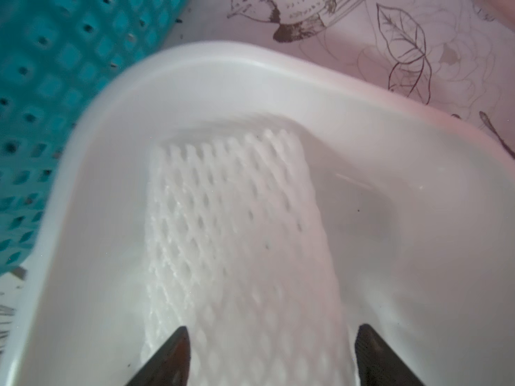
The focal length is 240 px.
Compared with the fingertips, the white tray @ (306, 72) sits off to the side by 1.0 cm right.
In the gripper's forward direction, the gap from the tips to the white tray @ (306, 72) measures 2.5 cm.
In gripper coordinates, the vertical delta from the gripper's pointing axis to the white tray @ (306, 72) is 9.0 cm up.
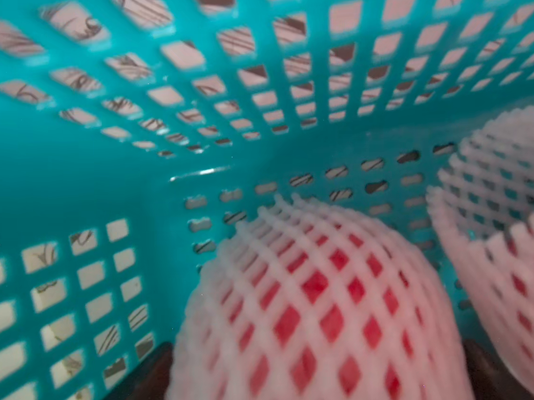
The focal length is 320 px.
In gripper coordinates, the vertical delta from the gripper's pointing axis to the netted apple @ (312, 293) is 3.2 cm up.
